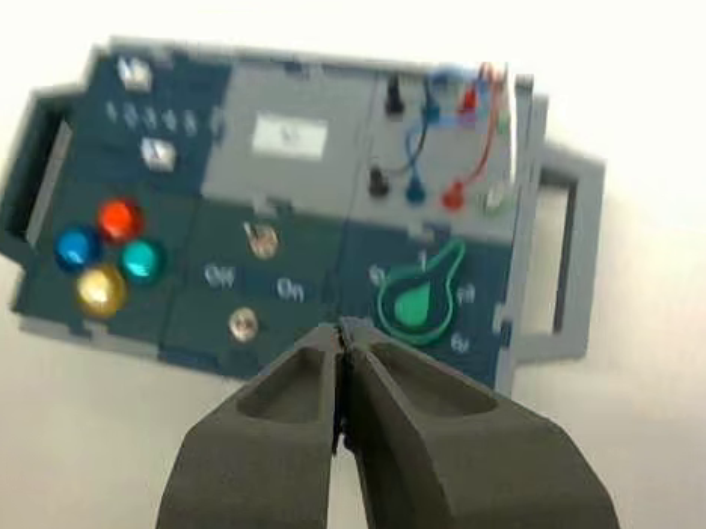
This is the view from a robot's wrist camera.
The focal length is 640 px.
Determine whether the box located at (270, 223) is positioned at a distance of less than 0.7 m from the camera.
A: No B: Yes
B
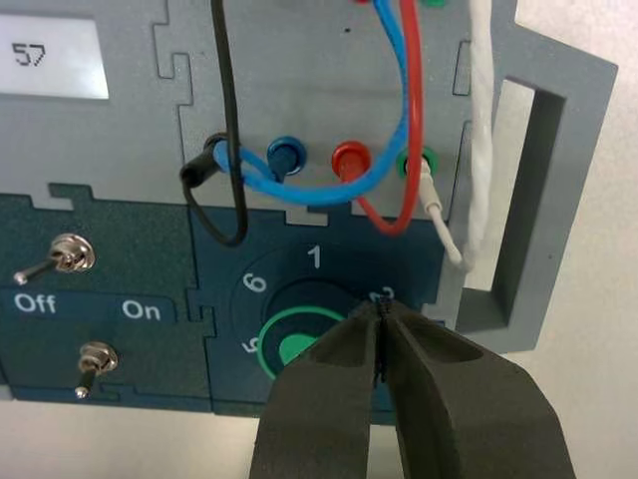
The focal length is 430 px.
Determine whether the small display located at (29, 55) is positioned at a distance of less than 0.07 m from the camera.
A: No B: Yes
A
